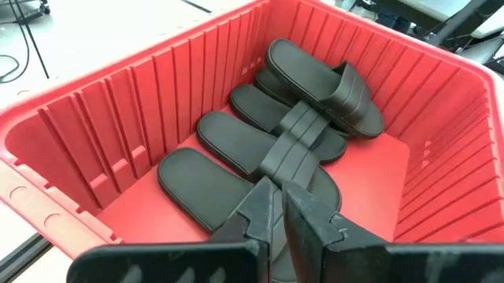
Find the depth of the bin. Use inches. Answer in JSON. Answer: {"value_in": 10.2}
real length of the strapped slide seen at (333, 90) in inches? Answer in JSON. Answer: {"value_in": 10.7}
How distant is the flip-flop seen at (207, 191) from the strapped slide seen at (333, 90) in inches? Answer in JSON. Answer: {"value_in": 11.5}
